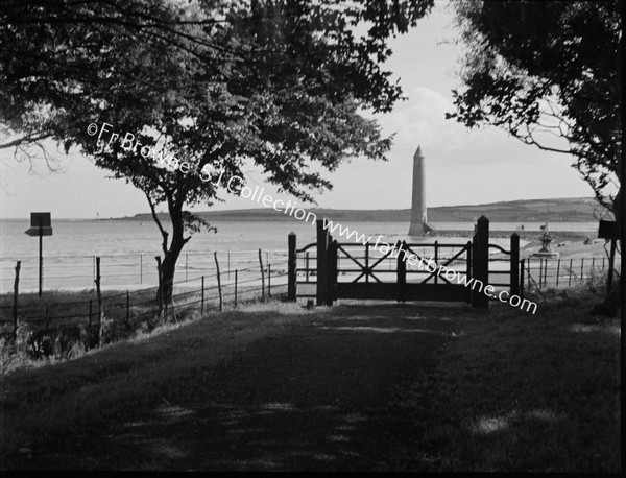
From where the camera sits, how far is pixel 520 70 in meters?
4.91

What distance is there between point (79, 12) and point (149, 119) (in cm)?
469

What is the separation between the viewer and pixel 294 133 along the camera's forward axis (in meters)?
12.6

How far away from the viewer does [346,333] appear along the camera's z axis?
917 cm

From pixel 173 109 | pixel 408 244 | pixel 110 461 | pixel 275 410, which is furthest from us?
pixel 408 244

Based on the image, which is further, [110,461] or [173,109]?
[173,109]

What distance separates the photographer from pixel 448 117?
197 inches

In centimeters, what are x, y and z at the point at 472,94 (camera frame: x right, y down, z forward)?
(139, -126, 495)

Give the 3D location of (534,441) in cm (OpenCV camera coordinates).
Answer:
(163, 150, 419)

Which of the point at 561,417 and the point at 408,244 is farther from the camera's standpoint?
the point at 408,244

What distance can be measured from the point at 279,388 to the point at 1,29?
477cm

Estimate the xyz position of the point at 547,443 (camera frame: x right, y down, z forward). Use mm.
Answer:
(1706, 1486, 4141)

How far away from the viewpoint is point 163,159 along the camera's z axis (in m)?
13.2

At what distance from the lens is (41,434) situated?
453 centimetres

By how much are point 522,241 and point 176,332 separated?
27.9 ft

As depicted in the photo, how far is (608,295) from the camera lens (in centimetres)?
872

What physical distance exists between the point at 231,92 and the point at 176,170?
5.90 meters

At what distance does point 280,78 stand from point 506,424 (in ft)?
11.7

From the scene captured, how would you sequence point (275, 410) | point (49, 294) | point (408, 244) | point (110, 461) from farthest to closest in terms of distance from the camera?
point (49, 294) > point (408, 244) > point (275, 410) > point (110, 461)

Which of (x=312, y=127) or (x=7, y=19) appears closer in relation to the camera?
(x=7, y=19)

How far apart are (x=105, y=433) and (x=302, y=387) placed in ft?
6.65

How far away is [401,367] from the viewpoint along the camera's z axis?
6.93 metres

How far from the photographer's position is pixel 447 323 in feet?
35.3
